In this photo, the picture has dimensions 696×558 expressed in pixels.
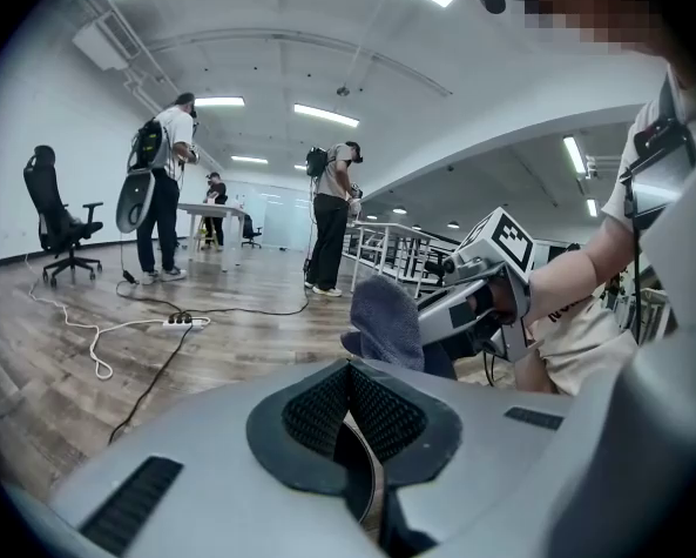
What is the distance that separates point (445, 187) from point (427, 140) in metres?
1.487

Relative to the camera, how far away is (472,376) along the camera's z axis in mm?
709

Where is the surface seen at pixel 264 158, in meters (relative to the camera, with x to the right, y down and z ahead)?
(-2.430, -3.501, 4.249)

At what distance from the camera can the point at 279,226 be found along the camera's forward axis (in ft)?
15.157

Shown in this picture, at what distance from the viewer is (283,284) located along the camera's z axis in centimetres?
177.3

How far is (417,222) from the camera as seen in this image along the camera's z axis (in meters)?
5.187

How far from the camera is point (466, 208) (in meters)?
4.035

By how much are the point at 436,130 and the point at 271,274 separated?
3.352m

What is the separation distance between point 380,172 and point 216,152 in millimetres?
4773

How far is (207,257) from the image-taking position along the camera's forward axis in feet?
7.591

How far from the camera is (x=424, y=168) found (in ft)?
8.523

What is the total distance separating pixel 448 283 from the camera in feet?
0.720

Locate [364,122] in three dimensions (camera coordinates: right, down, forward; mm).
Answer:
(327, -3097, 2805)

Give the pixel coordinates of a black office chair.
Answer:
(59, 214)

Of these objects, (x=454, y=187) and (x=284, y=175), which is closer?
(x=454, y=187)

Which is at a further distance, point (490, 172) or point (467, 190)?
point (467, 190)

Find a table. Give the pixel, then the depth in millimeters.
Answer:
[211,214], 1775 millimeters

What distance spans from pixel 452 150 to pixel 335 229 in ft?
7.335

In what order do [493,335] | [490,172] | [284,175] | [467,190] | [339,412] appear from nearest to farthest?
[339,412], [493,335], [490,172], [467,190], [284,175]
